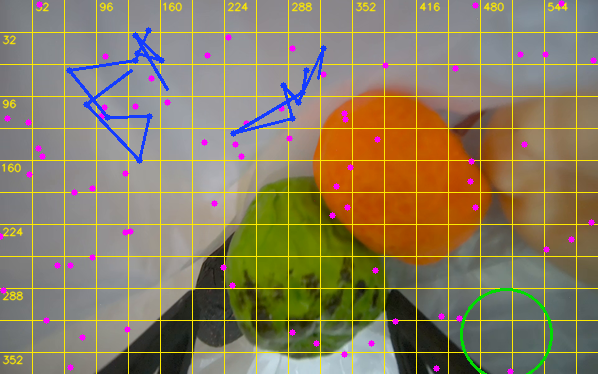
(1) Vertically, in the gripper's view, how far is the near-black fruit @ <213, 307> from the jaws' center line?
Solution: down: 40 millimetres
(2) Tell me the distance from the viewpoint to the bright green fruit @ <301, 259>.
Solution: about 65 millimetres
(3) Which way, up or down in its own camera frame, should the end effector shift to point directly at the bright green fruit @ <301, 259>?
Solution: up
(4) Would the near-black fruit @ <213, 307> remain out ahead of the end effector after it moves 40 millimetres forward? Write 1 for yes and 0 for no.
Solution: 0
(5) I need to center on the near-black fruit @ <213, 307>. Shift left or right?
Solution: left
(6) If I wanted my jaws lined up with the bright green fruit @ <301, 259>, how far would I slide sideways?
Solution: right: 2 millimetres
